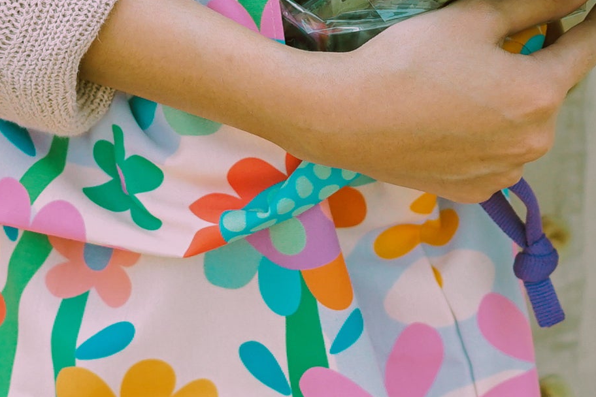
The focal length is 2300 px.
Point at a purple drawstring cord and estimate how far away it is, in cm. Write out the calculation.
Pixel: (530, 250)
Endpoints: (508, 189), (554, 322)
Size in the image = sqrt((554 - 508)^2 + (322 - 189)^2) = 141 px
Actual size ≈ 6.5 cm
Depth = focal length * actual size / size in the image = 2300 * 6.5 / 141 = 106.0 cm
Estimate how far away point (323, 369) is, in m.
1.05
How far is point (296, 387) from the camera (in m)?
1.05
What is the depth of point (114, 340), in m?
1.07
